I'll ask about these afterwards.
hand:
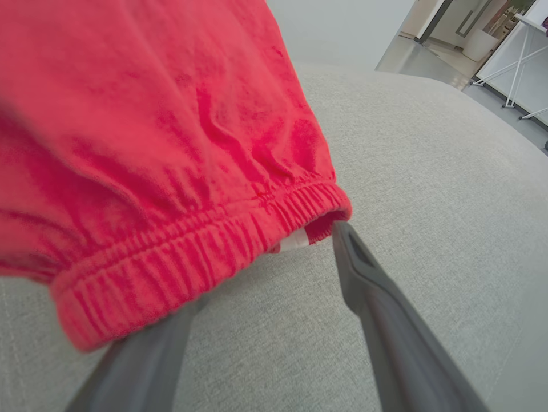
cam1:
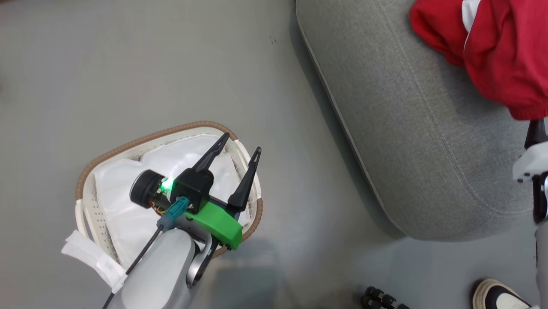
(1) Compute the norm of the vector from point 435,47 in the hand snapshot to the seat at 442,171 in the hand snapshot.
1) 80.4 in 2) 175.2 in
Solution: 2
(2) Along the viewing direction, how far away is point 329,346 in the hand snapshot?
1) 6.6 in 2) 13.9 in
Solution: 1
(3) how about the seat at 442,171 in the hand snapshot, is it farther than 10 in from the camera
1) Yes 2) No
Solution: 1
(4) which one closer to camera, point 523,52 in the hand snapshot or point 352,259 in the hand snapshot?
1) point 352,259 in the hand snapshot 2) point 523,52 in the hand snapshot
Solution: 1
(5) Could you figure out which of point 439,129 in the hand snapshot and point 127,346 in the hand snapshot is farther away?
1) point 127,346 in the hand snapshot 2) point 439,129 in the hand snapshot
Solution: 2
